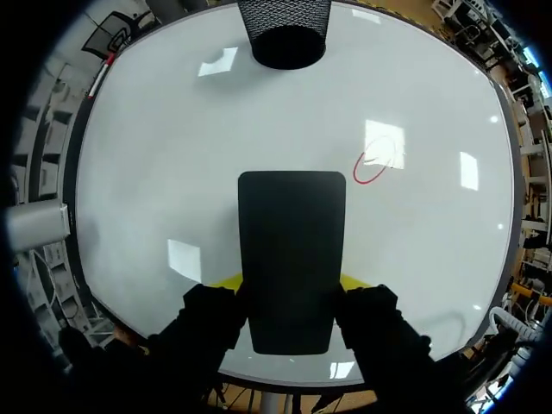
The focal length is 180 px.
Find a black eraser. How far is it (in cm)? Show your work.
Location: (291, 258)
Opposite edges: (241, 263), (341, 263)
Span in pixels = 341 − 241 = 100 px
Actual span ≈ 4.9 cm
Distance = focal length × actual span / span in pixels = 180 × 4.9 / 100 = 8.8 cm
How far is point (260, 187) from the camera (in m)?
0.082
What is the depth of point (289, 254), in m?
0.084
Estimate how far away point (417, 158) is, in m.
0.144
